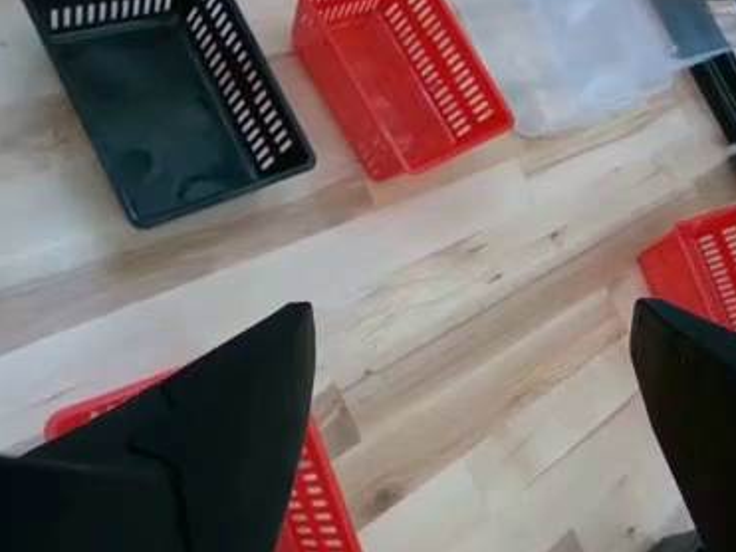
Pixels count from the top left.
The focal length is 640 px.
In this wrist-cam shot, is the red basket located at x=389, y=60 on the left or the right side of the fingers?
left

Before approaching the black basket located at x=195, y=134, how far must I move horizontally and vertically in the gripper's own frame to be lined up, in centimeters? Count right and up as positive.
[-15.1, -3.3]

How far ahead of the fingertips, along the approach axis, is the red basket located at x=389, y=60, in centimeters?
42.7

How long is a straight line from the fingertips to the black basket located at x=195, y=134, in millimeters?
342

